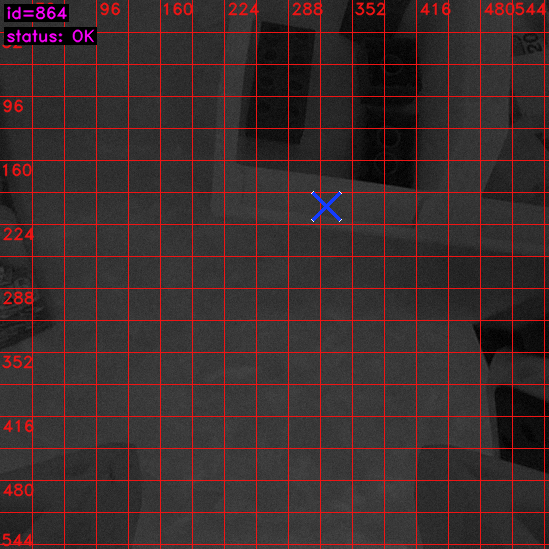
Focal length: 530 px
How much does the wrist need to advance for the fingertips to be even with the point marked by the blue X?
I'd say 18.3 centimetres.
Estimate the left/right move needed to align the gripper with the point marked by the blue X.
Probably 2.3 centimetres to the right.
